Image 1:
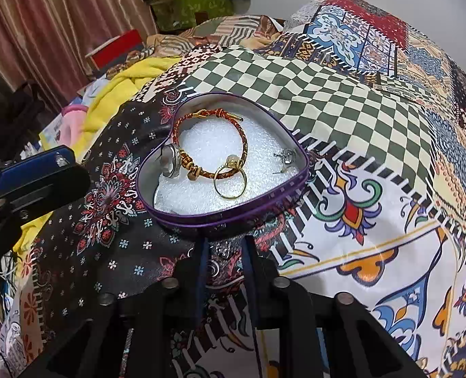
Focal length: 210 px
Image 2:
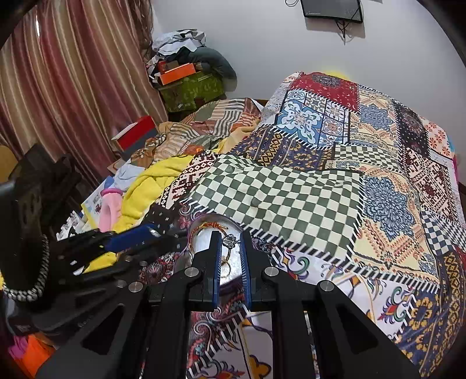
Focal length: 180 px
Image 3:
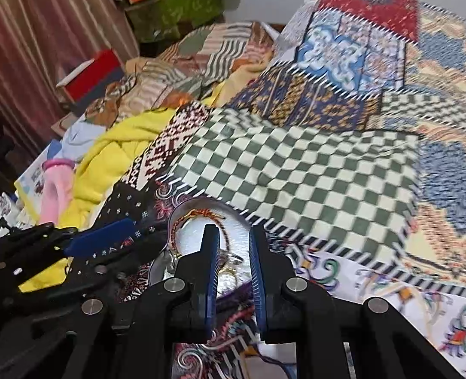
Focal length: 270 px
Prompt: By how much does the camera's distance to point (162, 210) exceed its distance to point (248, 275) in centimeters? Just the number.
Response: 7.2

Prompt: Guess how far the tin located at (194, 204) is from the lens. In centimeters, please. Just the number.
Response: 24.1

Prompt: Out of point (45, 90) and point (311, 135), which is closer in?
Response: point (311, 135)

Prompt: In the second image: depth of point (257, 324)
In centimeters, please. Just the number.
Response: 15.0

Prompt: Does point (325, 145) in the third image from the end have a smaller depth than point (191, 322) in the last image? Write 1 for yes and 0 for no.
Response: 0

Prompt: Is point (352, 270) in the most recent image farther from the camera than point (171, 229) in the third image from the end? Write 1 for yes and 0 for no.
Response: 1

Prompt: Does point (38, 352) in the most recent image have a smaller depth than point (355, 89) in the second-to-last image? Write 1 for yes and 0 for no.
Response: 1

